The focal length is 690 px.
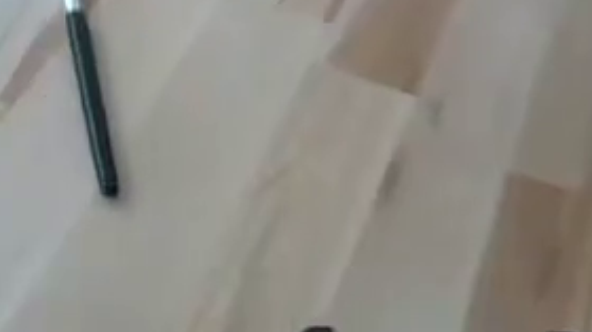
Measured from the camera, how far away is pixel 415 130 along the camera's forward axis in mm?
268

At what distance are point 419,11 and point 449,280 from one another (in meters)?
0.130

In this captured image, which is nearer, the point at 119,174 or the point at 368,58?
the point at 119,174

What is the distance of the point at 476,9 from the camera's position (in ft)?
1.012

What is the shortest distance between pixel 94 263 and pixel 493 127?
15.7 centimetres

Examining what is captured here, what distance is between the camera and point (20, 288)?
0.745 ft

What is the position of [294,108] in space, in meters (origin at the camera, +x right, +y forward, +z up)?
(0.001, 0.272, 0.021)

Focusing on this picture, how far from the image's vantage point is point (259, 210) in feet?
0.806

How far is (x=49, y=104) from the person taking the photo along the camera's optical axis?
10.59 inches

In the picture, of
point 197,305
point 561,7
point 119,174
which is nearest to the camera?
point 197,305

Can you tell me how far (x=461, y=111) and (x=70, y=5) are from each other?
161mm

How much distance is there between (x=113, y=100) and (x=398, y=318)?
5.29 inches

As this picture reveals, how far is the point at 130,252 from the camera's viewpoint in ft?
0.772

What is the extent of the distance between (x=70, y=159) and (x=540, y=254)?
171 mm

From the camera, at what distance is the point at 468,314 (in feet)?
0.736

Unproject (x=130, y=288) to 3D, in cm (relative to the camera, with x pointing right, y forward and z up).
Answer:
(-5.3, 22.8, -4.0)

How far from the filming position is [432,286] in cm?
23.0

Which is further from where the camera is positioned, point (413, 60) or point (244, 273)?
point (413, 60)

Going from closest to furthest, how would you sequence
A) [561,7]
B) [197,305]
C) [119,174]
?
[197,305]
[119,174]
[561,7]

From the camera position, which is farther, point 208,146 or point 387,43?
point 387,43

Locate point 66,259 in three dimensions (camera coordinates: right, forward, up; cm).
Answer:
(-7.4, 23.3, -3.1)

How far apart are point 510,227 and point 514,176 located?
0.92 inches

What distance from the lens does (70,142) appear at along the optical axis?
0.853ft
